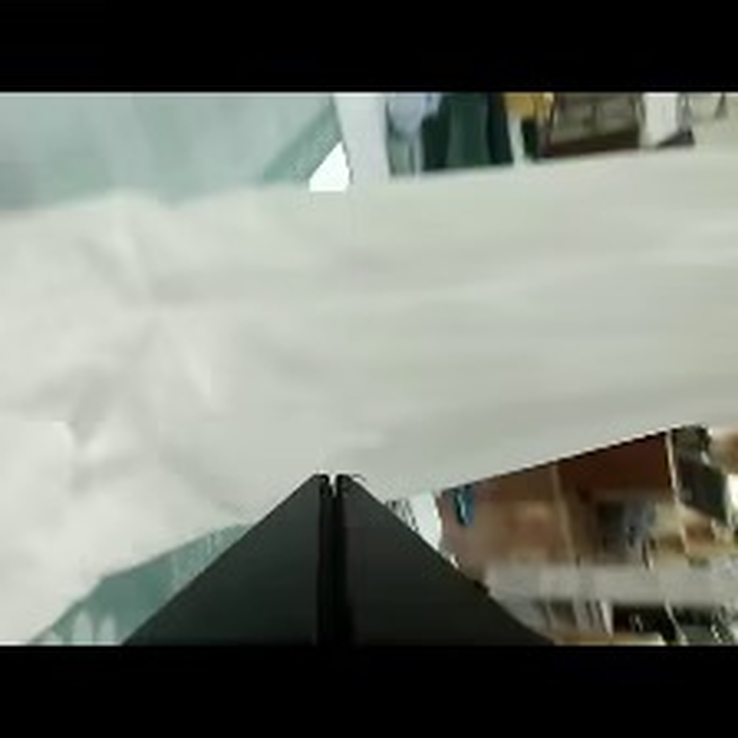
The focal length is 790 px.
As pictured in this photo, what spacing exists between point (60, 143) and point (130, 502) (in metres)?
0.175

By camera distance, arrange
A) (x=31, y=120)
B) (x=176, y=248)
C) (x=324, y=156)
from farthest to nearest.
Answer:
(x=324, y=156), (x=176, y=248), (x=31, y=120)

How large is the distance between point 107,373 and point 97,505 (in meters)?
0.064

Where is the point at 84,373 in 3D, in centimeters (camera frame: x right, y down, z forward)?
(-12.2, -0.4, 37.3)

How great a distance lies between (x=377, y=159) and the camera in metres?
0.725

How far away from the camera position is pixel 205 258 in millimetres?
430

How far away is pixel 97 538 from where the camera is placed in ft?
1.244

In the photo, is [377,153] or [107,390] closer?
[107,390]

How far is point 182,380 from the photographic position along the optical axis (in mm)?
424

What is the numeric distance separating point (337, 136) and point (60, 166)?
1.085ft

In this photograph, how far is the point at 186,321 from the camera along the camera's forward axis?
42.8 centimetres

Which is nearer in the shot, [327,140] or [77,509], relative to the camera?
[77,509]

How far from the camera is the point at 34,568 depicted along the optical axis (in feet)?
1.131

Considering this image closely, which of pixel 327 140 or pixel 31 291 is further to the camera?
pixel 327 140

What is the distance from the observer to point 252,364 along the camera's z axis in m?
0.440

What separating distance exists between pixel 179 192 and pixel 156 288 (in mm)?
65

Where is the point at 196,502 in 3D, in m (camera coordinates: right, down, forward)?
(-0.082, 0.067, 0.438)

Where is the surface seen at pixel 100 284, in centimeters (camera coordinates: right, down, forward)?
(-11.8, -4.7, 38.4)

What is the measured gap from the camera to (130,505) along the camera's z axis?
399mm

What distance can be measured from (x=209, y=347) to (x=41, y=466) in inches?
4.62

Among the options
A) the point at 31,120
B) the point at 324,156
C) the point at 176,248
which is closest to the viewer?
the point at 31,120

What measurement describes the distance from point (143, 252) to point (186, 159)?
7.7cm

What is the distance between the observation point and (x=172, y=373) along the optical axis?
42.1cm
